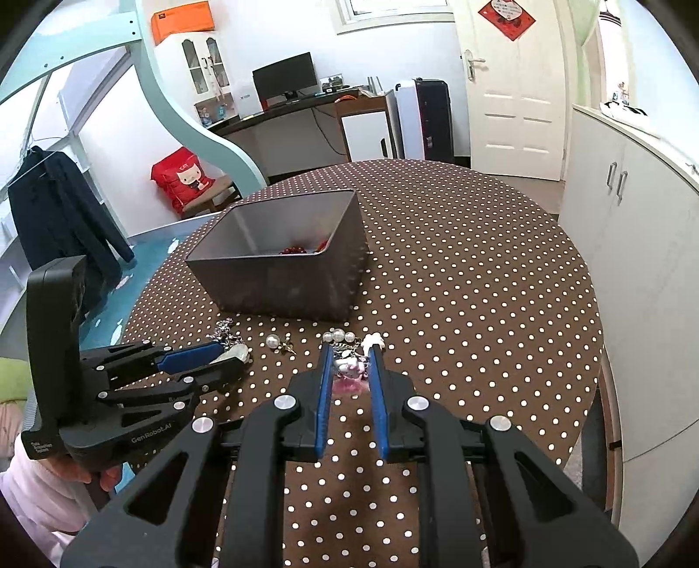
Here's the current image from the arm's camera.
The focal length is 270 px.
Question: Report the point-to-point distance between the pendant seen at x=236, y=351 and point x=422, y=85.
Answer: ~168 centimeters

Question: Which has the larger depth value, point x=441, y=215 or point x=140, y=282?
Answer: Point x=140, y=282 is the more distant one.

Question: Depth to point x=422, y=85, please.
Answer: Roughly 122 centimeters from the viewpoint.

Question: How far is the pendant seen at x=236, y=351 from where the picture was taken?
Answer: About 20 centimeters.

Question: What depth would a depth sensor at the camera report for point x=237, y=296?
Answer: It's 22 centimeters away.

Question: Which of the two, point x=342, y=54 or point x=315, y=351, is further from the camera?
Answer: Point x=342, y=54 is the more distant one.

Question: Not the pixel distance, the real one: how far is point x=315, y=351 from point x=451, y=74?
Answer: Somewhere around 215 centimeters.

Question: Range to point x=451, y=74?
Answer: The depth is 141 centimeters.

